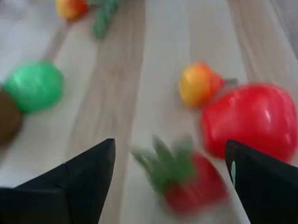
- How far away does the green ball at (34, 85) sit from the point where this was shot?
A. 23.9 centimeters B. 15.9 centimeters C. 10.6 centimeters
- B
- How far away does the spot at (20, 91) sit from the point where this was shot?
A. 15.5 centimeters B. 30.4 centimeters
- A
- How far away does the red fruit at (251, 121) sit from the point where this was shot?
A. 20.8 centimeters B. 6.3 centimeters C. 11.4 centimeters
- C
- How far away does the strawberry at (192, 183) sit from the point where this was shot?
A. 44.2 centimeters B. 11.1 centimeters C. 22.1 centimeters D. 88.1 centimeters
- B
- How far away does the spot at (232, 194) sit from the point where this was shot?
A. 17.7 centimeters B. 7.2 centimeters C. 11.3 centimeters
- C
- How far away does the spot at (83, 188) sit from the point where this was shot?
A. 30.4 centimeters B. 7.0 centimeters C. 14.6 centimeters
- B
